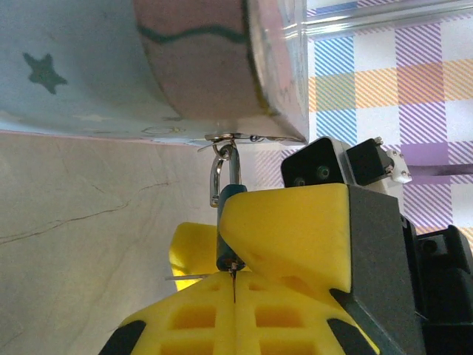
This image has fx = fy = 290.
How should the TCP move, along its own three axes, to reach the tiny key near (228, 250) (m)? No need to be exact.

0.00 to the left, 0.01 up and 0.00 forward

Q: how far are the fingertips from the padlock near (230, 197) (m)? No need to be exact.

0.03

